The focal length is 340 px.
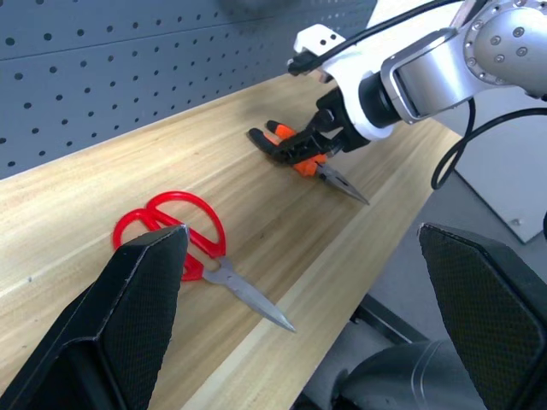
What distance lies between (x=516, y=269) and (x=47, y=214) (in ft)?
1.03

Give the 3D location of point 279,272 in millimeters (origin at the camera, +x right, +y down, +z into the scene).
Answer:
(8, 59, 297)

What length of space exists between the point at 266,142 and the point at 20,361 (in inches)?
11.42

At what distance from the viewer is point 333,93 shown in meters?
0.30

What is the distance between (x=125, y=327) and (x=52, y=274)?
8.89 inches

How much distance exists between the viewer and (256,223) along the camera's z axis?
32.9 centimetres

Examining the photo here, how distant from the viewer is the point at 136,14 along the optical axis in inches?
11.41

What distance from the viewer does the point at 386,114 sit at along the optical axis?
27.8 cm

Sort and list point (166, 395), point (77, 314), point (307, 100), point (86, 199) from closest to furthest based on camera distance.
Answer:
point (77, 314)
point (166, 395)
point (86, 199)
point (307, 100)

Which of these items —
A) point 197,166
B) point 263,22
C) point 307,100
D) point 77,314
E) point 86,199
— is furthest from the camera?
point 307,100

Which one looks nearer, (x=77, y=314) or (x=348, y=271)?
(x=77, y=314)

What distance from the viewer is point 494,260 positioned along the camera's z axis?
70 mm

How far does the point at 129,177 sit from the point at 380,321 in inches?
29.87

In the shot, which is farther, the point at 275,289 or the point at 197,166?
the point at 197,166

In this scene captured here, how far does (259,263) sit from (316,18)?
41.7cm

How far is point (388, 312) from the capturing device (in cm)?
88.0

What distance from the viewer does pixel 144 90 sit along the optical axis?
0.35m

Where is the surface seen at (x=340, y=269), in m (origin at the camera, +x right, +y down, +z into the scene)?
(0.065, 0.060, 0.317)

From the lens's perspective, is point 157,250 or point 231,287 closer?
point 157,250

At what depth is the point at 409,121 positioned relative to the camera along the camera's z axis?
10.72 inches

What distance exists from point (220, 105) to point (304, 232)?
0.22m

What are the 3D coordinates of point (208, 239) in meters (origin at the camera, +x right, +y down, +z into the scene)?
(-0.056, 0.030, 0.303)

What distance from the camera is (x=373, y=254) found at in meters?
0.34
